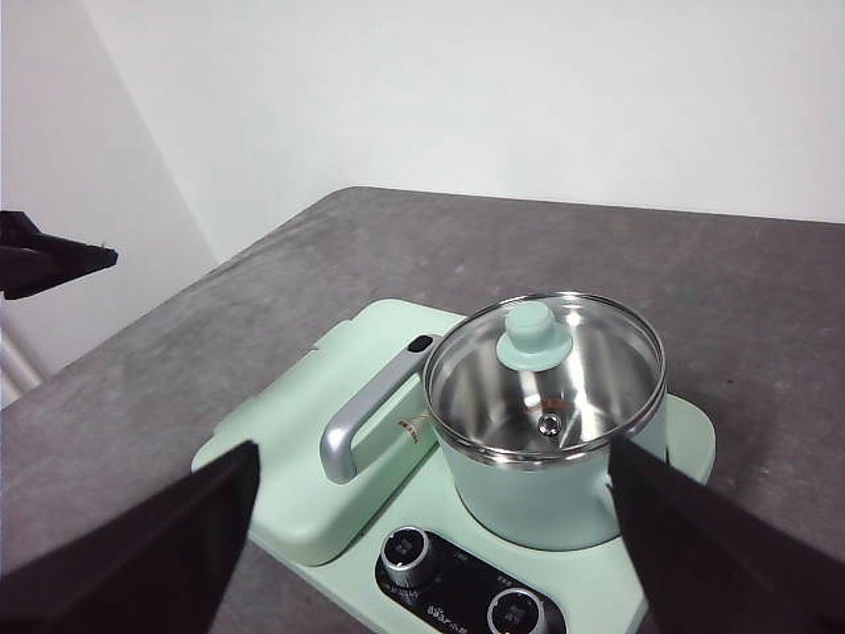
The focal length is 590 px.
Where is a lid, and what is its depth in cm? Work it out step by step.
Location: (568, 375)
Endpoints: (427, 394), (663, 361)
Span in the image = sqrt((663 - 427)**2 + (394 - 361)**2) = 238 px
Actual span ~ 15.0 cm
Depth = focal length * actual span / span in the image = 590 * 15.0 / 238 = 37.2 cm
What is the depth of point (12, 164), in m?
1.231
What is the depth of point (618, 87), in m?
0.735
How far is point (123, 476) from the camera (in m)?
0.624
